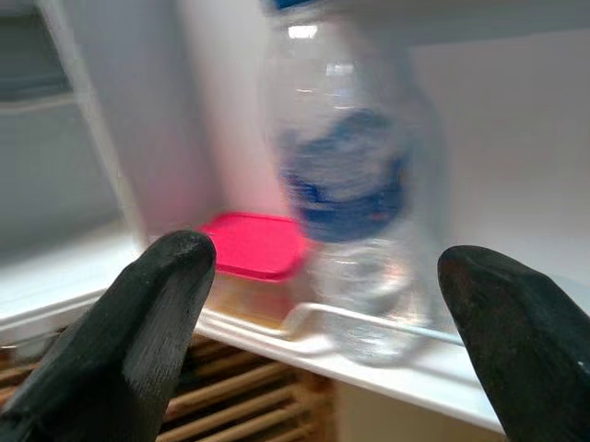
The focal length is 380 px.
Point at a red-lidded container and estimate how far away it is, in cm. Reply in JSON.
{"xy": [261, 281], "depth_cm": 25.2}
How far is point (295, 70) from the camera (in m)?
0.17
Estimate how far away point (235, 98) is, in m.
0.27
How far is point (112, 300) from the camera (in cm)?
6.4
